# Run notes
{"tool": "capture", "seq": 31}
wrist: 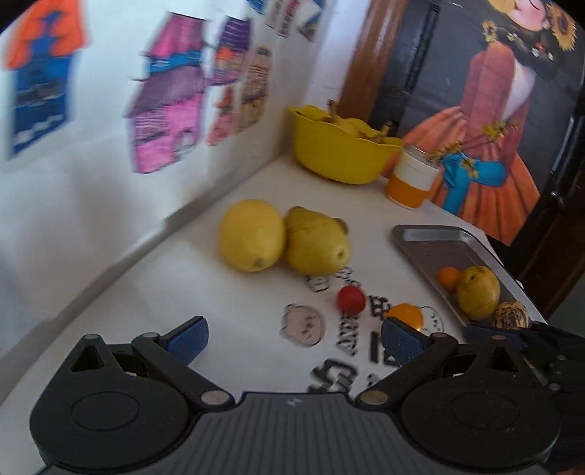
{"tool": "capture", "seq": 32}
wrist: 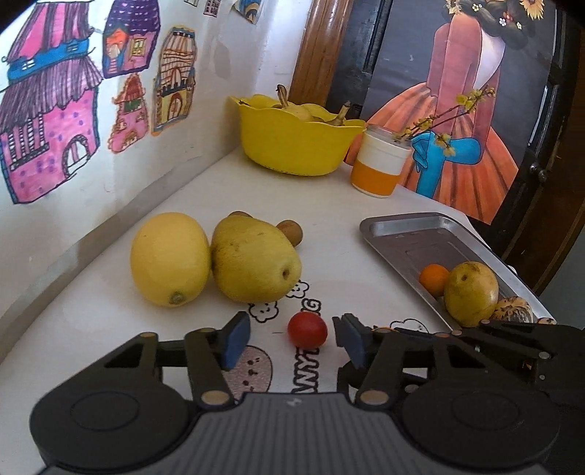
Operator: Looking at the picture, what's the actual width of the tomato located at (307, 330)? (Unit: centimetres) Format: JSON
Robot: {"estimate_cm": 2.4}
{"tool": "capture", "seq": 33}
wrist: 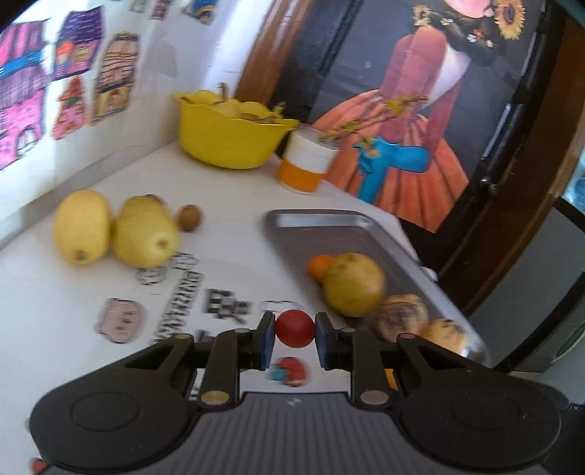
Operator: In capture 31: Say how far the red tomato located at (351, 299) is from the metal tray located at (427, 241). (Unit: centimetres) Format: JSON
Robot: {"estimate_cm": 22.7}
